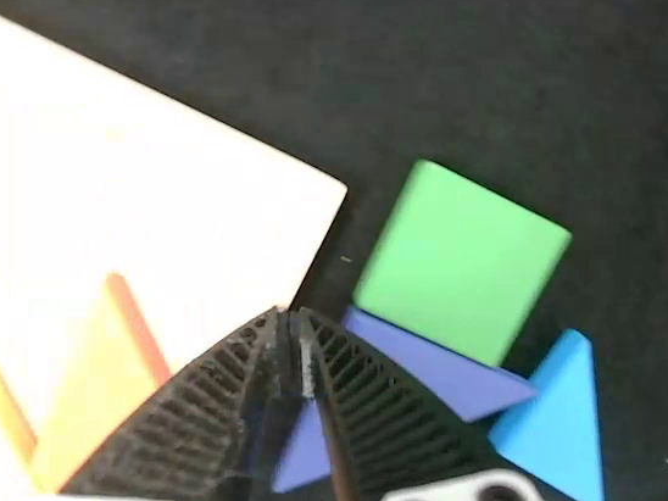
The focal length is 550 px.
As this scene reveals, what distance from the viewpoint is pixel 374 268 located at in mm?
121

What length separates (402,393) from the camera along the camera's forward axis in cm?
10.2

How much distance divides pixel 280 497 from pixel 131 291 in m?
0.06

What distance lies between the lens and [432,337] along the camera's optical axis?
125mm

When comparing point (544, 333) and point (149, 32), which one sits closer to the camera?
point (149, 32)

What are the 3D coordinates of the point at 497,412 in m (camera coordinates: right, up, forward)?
(0.041, -0.040, 0.139)

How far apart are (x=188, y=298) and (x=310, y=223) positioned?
0.03 meters

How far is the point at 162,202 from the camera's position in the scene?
0.388 ft

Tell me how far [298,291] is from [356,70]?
5.0 cm

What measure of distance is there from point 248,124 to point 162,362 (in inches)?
2.24

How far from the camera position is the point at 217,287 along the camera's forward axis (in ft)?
0.41

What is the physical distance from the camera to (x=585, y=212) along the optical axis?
0.423 feet

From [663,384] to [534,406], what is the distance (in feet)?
0.12

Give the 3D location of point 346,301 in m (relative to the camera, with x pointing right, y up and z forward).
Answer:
(0.003, -0.012, 0.129)

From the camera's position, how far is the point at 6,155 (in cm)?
11.3

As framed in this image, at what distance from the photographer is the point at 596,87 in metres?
0.12

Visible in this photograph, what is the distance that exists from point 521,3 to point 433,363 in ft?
0.26

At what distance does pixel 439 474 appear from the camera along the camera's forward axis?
84 mm

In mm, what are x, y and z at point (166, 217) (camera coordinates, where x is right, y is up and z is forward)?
(-36, 7, 119)

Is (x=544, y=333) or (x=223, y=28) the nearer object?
(x=223, y=28)
